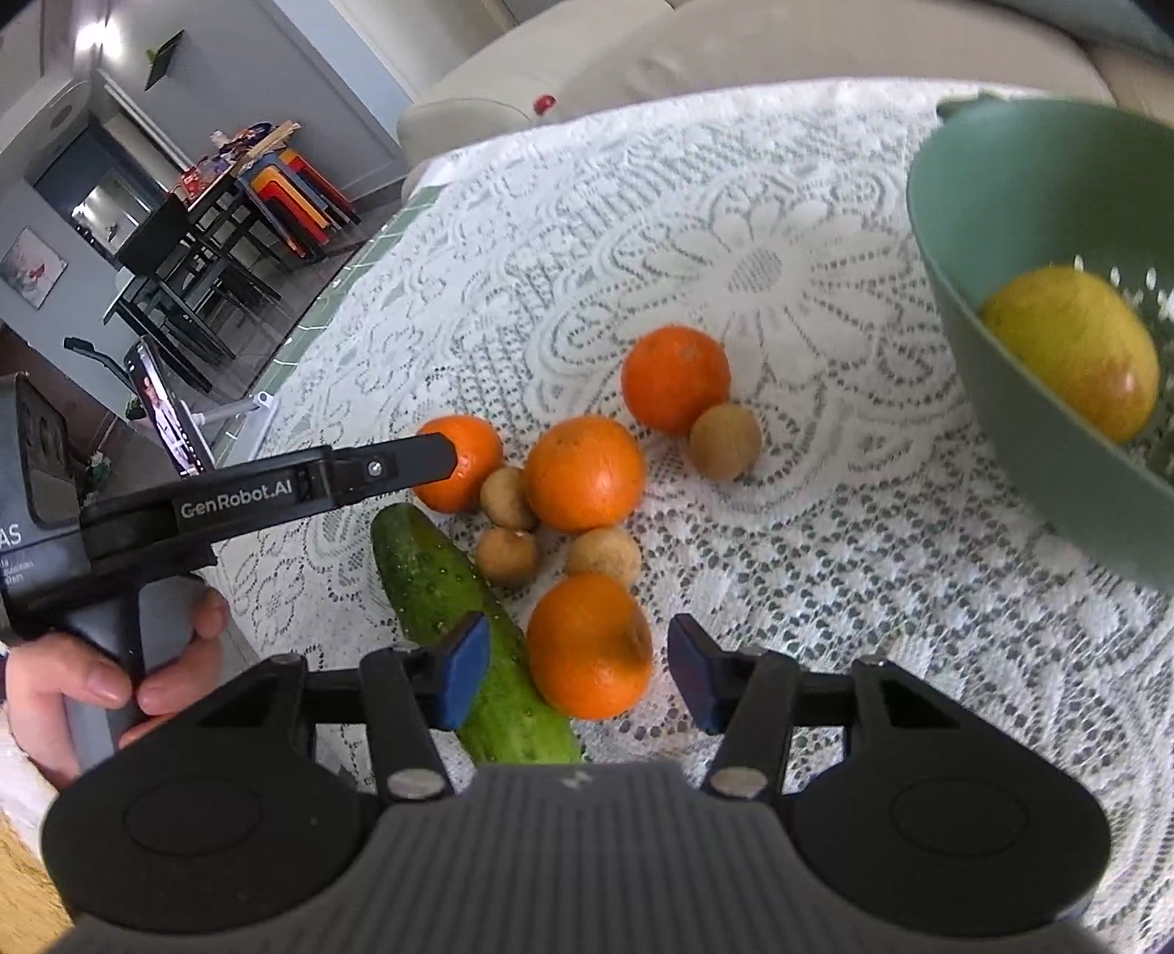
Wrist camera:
Starting at the middle of the photo, does the path to the green strainer bowl at (992, 210) head away from or towards the right border? Towards.
Does a band rising from the image's bottom edge touch the cucumber before it touches the yellow fruit at (727, 435)? Yes.
For an observer opposite the camera and looking at it, does the yellow fruit at (727, 435) appear to the right of the cucumber? No.
Would the claim 'the yellow fruit at (727, 435) sits to the left of the cucumber from the camera's view' be accurate? No.
